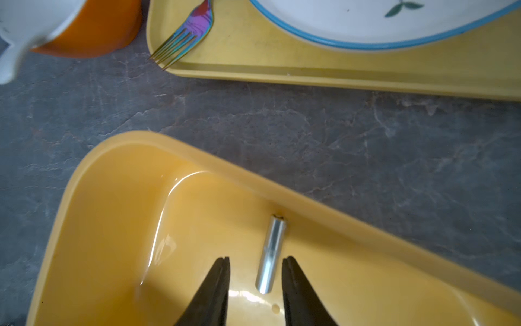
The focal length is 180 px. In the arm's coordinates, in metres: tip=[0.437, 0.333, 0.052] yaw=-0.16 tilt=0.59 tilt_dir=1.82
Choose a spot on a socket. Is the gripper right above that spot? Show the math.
Socket: pixel (271, 254)
Going straight down, the gripper lands at: (266, 247)
Offset right in the picture ~ 0.004 m
Offset up in the picture ~ -0.003 m
Picture right, in the arm's axes = (cos(yaw), sin(yaw)) = (cos(-0.16), sin(-0.16)) = (0.987, -0.159)
Picture up, in the arm's axes = (-sin(yaw), cos(yaw)) = (0.159, 0.987)
Move = offset right * picture right + offset up * picture up = 0.004 * (0.987, -0.159) + (-0.003) * (0.159, 0.987) = (0.003, -0.004) m
New position = tip + move = (0.437, 0.333) + (0.003, -0.004) = (0.440, 0.329) m
Distance to move = sqrt(0.003**2 + (-0.004)**2) = 0.005 m
Lined up (within 0.02 m)? 0.005 < 0.02, so yes
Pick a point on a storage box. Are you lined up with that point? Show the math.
Storage box: pixel (112, 214)
Going straight down, the gripper lands at: (266, 247)
Offset right in the picture ~ -0.092 m
Offset up in the picture ~ 0.021 m
Picture right, in the arm's axes = (cos(yaw), sin(yaw)) = (cos(-0.16), sin(-0.16)) = (0.987, -0.159)
Picture up, in the arm's axes = (-sin(yaw), cos(yaw)) = (0.159, 0.987)
Move = offset right * picture right + offset up * picture up = -0.092 * (0.987, -0.159) + 0.021 * (0.159, 0.987) = (-0.087, 0.035) m
New position = tip + move = (0.437, 0.333) + (-0.087, 0.035) = (0.350, 0.368) m
Distance to move = sqrt((-0.087)**2 + 0.035**2) = 0.094 m
Lined up (within 0.02 m)? 0.094 >= 0.02, so no
